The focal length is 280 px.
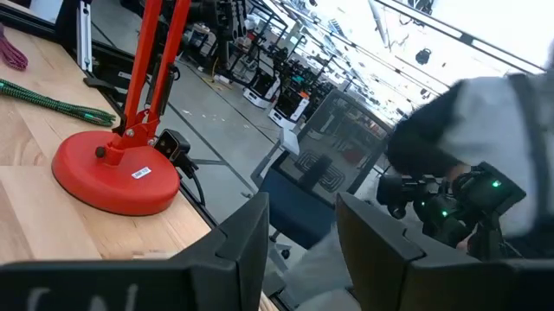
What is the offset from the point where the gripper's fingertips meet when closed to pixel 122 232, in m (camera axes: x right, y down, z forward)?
(-0.179, 0.062, 0.190)

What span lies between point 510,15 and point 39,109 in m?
4.284

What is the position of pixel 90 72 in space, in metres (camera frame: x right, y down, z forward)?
(-0.400, -0.181, 0.588)

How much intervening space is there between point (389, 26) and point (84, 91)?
388.2cm

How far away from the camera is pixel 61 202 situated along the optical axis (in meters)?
0.287

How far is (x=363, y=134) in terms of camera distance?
39.61 inches

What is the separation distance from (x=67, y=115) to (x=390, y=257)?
0.500m

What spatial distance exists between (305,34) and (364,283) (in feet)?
14.091

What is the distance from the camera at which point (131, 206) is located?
1.046ft

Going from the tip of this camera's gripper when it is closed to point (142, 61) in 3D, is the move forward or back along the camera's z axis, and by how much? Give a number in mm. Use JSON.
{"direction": "forward", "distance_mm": 176}

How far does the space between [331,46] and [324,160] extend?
130.63 inches

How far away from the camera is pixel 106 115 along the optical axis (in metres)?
0.457

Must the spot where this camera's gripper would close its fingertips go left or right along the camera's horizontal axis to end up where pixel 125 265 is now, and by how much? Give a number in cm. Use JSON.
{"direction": "left", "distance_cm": 3.0}

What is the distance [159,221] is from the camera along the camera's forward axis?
347 millimetres

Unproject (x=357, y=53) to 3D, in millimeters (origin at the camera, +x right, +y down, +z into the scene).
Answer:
(1062, -1424, 3813)

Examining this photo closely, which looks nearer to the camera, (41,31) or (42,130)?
(42,130)

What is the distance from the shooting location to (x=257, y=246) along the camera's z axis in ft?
0.254

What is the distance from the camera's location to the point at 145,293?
36 mm

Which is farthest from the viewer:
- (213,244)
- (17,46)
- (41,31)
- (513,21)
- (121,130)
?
(513,21)

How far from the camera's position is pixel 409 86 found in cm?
365.0

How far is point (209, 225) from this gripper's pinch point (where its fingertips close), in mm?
308

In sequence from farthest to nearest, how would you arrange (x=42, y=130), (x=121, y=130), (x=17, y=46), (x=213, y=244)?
(x=17, y=46) > (x=42, y=130) > (x=121, y=130) > (x=213, y=244)

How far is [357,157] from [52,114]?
0.859 metres

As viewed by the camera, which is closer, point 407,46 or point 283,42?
point 407,46

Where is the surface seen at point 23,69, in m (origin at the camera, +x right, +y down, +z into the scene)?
(-0.415, -0.144, 0.451)

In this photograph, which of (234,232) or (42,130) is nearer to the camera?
(234,232)

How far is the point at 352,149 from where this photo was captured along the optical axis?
39.78 inches
